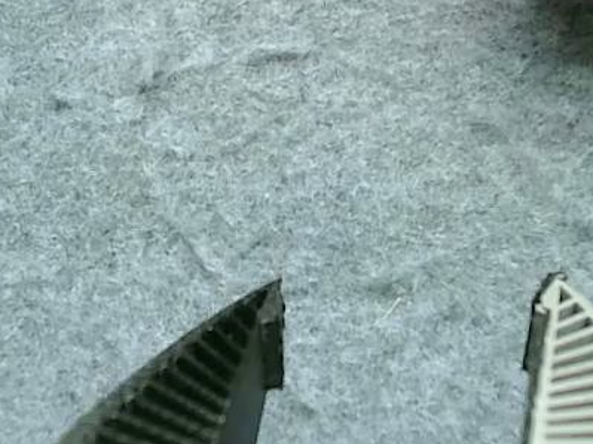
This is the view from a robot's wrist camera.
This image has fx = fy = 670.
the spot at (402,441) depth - 0.159 m
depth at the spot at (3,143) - 0.197 m
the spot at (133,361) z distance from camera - 0.176 m
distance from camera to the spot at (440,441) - 0.157 m
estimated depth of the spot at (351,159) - 0.176 m
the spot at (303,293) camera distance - 0.171 m
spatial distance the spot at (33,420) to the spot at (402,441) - 0.094 m
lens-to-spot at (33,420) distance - 0.178 m
